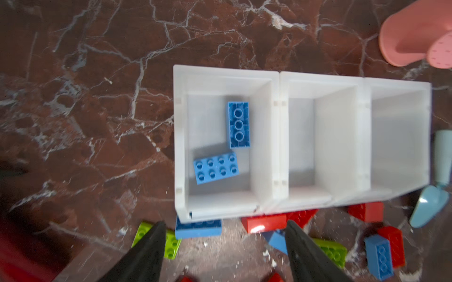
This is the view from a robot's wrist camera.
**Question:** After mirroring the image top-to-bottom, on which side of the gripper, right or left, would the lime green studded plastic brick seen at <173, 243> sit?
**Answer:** left

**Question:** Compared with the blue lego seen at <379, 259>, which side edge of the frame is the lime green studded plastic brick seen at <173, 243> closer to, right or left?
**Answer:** left

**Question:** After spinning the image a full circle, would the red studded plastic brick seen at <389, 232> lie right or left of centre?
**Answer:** right

